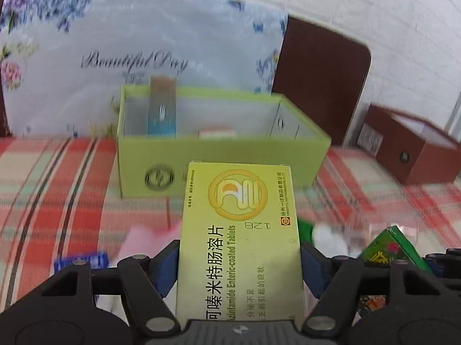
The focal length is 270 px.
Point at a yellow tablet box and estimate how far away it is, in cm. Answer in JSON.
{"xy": [239, 245], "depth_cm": 14.3}
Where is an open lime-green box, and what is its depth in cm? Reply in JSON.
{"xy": [232, 151], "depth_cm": 31.8}
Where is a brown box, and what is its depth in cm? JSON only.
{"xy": [424, 154], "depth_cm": 44.9}
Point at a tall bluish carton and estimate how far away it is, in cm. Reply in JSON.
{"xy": [161, 106], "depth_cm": 36.4}
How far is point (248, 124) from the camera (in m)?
0.486
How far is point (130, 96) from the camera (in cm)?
38.2
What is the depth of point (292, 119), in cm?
44.6
